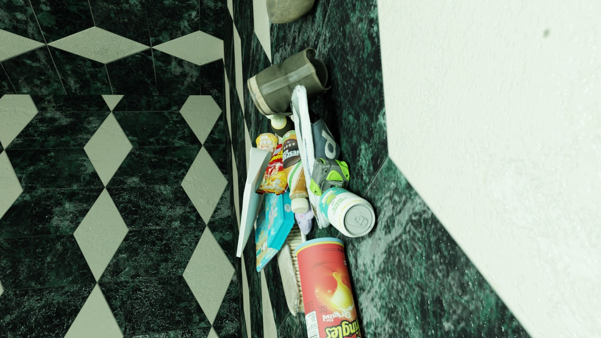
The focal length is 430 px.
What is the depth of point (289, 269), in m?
0.932
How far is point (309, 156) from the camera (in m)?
0.692
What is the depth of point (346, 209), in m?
0.583
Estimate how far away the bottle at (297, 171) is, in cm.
84.4
